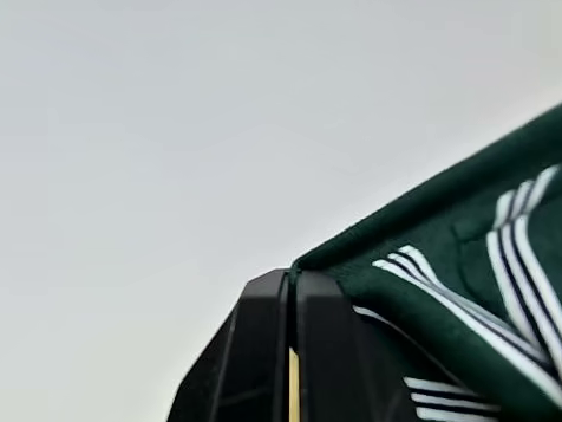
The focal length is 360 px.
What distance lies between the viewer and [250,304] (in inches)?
2.77

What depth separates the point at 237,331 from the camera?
64 millimetres

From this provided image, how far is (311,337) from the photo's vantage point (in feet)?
0.202

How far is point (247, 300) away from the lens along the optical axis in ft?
0.234

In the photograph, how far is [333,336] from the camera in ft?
0.202

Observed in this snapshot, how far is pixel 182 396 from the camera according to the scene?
0.186 feet
